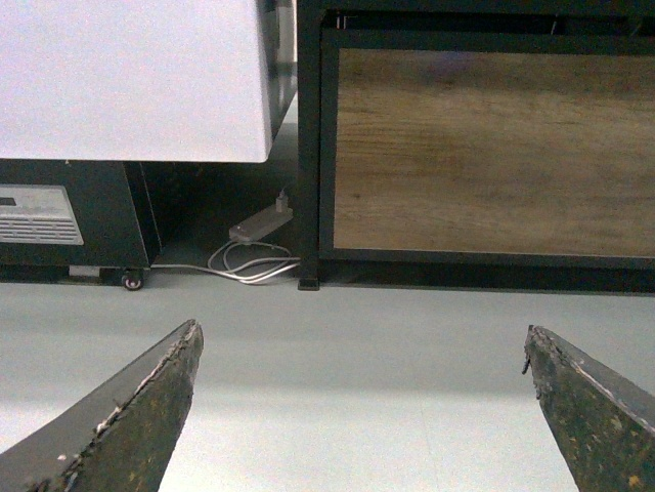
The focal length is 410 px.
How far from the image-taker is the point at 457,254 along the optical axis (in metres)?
0.875

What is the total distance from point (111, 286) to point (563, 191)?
1017 mm

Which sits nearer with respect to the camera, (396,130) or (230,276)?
(396,130)

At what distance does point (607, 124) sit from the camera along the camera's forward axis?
0.726 m

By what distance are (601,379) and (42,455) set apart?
0.096m

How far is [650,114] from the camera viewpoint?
0.714 meters

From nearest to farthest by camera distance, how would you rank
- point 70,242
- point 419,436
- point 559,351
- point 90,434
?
1. point 90,434
2. point 559,351
3. point 419,436
4. point 70,242

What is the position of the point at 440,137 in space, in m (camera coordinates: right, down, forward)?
(0.208, -0.206, 0.747)

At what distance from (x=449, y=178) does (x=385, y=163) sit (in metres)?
0.130

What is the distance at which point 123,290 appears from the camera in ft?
3.149

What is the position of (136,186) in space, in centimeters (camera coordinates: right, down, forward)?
(-41.1, -13.9, 87.7)

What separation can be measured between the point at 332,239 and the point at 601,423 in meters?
0.793

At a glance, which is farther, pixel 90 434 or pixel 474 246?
pixel 474 246

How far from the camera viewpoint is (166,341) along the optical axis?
0.086m

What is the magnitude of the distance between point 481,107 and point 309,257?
0.448 m

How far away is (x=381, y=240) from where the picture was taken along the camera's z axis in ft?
2.836

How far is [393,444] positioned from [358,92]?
1.966 feet

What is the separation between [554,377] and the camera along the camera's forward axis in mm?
88

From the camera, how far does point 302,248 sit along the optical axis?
34.76 inches

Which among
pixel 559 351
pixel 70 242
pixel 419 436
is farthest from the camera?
pixel 70 242

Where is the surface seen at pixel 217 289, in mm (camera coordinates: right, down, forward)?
(-261, 93, 975)

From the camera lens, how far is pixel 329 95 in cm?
71.6

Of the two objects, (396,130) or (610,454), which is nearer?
(610,454)
